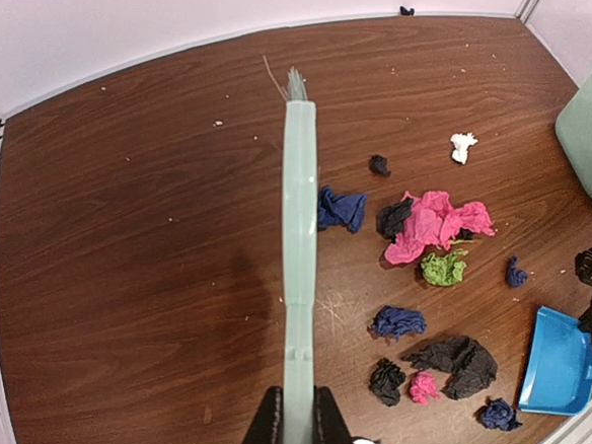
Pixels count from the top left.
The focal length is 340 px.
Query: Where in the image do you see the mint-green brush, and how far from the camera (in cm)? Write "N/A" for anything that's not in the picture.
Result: (298, 235), 10 centimeters
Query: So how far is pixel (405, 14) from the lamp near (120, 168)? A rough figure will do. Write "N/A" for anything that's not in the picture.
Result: N/A
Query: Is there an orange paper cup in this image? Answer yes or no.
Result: No.
